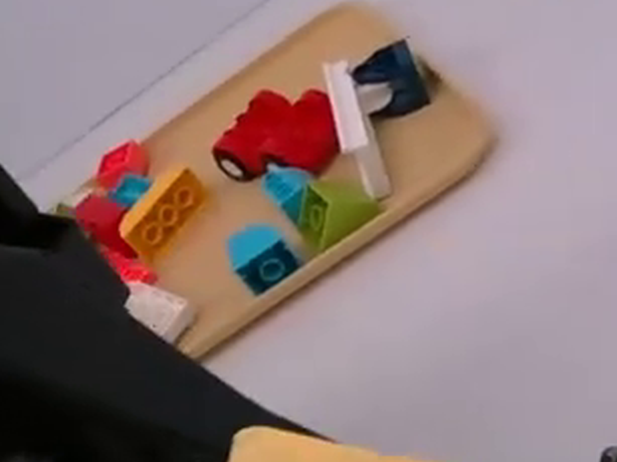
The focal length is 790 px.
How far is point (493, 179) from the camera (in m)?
0.41
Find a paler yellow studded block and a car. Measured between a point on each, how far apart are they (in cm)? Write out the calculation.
Paler yellow studded block: at (177, 193), depth ≈ 51.9 cm
Car: at (288, 133), depth ≈ 48.5 cm
Gap across the image ≈ 8.2 cm
Depth gap = 51.9 − 48.5 = 3.4 cm
Distance = √(gap across the image² + depth gap²) = √(8.2² + 3.4²) = 8.9 cm
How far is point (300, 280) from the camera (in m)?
0.42
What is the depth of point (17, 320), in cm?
11.4
